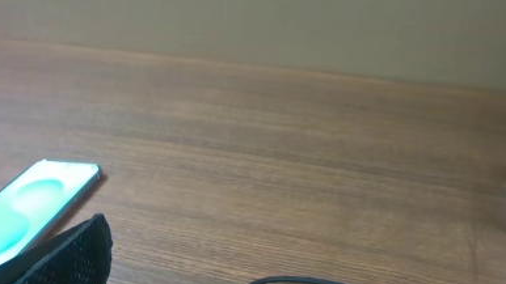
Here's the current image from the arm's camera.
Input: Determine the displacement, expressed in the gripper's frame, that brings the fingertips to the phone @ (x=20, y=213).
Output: 0.243 m left; 0.166 m down; 0.195 m forward.
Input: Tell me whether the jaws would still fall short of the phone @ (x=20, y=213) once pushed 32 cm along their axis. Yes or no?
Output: No.
